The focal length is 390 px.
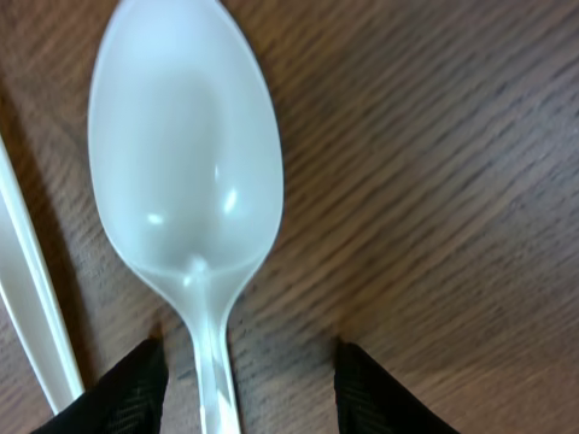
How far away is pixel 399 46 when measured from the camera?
0.08m

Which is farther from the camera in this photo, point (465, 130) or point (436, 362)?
point (436, 362)

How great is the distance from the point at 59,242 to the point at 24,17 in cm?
4.5

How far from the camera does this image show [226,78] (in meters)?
0.07

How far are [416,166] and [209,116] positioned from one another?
45 mm

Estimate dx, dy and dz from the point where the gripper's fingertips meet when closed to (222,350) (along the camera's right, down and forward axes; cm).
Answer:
(-0.7, -0.1, 0.2)

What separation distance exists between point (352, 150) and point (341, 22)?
2.5 cm

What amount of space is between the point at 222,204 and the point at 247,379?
0.161 ft

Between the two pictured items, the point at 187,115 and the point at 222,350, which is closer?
the point at 187,115

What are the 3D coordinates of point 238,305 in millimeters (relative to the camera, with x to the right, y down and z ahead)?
(-12, 21, 93)

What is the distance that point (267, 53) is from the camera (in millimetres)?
75

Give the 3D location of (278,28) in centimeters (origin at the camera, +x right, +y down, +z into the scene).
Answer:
(-0.2, -3.6, 7.4)

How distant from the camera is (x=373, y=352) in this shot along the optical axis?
10.3cm

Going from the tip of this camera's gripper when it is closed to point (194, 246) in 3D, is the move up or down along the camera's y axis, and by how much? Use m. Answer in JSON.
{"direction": "up", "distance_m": 0.028}

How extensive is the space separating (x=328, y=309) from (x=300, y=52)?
59 mm

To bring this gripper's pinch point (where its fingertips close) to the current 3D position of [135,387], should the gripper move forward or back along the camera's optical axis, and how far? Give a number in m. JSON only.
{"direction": "back", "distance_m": 0.025}

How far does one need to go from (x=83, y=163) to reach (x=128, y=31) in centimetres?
2.8

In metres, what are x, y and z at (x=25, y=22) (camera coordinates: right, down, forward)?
(-0.049, -0.036, 0.067)

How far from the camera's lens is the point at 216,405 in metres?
0.10

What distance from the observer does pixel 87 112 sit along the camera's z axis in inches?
2.91

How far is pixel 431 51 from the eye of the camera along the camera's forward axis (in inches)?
3.12

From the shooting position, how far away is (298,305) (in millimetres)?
95

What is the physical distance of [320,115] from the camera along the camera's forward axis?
80 mm

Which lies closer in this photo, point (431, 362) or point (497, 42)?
point (497, 42)

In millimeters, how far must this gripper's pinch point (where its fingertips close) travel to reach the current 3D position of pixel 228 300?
16
